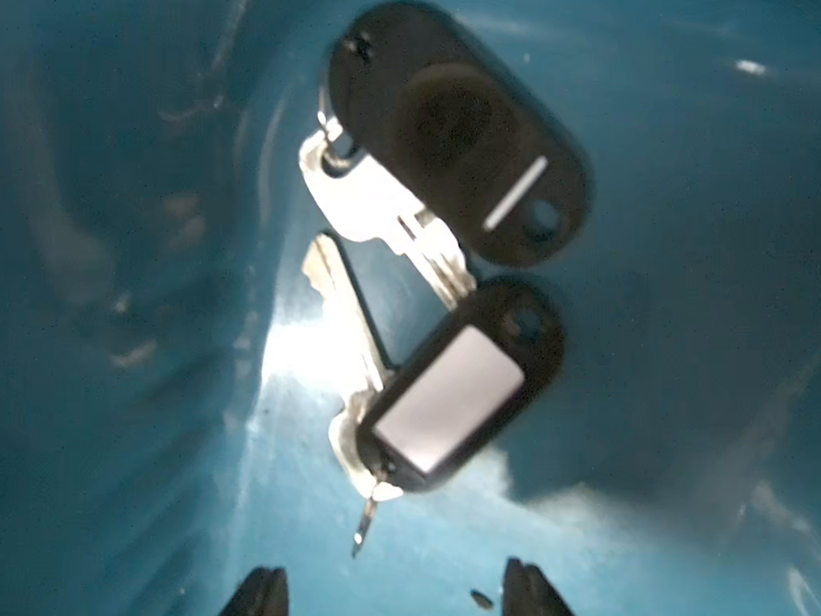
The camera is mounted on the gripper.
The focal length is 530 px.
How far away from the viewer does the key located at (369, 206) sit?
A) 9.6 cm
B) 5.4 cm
A
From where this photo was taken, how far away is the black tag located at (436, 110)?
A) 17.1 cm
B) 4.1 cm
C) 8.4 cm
C
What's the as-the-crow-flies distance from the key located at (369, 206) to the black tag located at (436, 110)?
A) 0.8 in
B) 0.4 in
A
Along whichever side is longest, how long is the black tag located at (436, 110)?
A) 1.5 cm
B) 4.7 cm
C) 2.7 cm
B
